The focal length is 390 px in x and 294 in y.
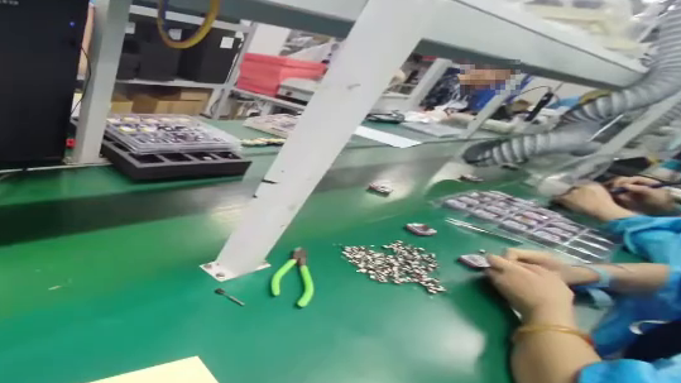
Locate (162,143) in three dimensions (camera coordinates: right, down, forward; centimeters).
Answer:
(-31.9, -14.0, 76.9)

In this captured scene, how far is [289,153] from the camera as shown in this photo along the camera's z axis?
17.22 inches

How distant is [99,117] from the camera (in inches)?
23.99

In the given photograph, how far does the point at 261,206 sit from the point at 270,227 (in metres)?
0.038

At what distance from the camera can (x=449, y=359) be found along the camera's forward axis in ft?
1.736

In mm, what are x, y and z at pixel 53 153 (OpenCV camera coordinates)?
(-452, -105, 576)

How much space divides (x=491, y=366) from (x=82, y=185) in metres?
0.620

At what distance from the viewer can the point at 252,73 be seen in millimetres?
2293

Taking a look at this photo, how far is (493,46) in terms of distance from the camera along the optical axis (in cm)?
62.6

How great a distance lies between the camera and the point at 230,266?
49.5 cm

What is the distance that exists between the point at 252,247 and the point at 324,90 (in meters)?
0.232

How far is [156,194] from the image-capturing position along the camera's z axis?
2.090 ft

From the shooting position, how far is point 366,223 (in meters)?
0.832

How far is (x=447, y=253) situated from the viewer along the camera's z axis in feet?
2.685

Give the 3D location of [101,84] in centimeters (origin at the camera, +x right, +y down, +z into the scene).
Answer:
(-34.9, -24.5, 58.3)
